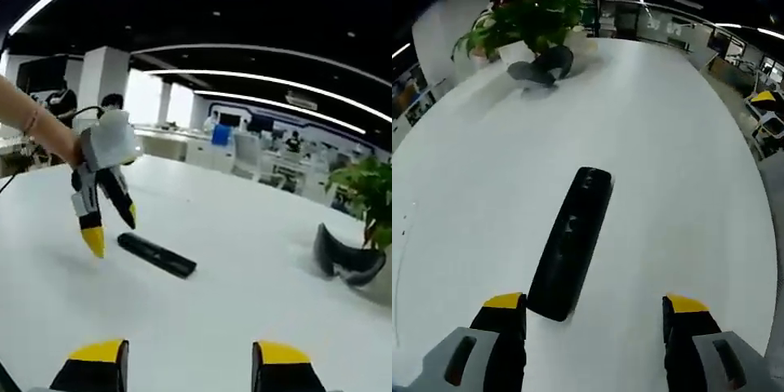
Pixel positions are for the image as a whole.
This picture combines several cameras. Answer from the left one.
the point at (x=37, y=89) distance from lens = 1419 millimeters.
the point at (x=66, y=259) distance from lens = 309 millimeters.
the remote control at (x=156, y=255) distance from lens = 351 millimeters.
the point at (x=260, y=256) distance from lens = 426 millimeters.
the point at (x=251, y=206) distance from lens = 720 millimeters.
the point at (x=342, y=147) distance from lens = 4582 millimeters.
